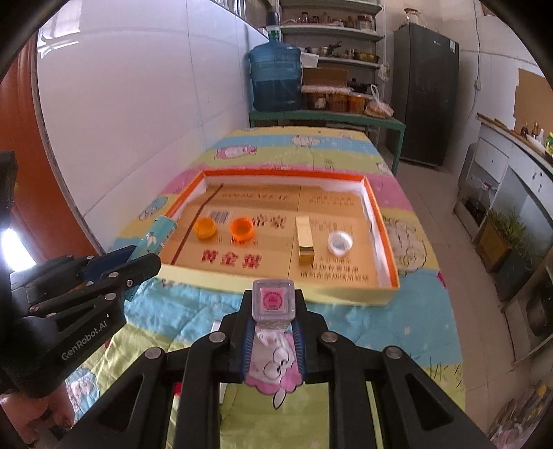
- Distance (the pink cartoon-printed lighter at x=273, y=304, the white cap at x=340, y=242): 0.173 m
- camera range to the gold packet at x=305, y=238: 0.244 m
- the dark fridge at x=425, y=93 observed depth: 1.182 m
- the white cap at x=340, y=242 span across: 0.032 m
